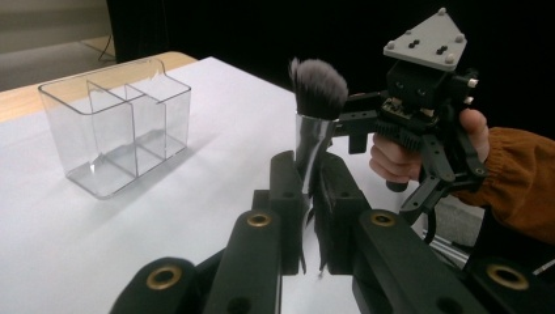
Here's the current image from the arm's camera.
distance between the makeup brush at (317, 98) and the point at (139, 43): 53.9in
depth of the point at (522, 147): 11.4in
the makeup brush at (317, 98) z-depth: 2.9in
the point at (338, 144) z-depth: 18.5in
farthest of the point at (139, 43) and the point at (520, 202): The point at (139, 43)
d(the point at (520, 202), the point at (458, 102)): 5.6in
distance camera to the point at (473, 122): 9.3in
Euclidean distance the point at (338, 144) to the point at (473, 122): 9.6in
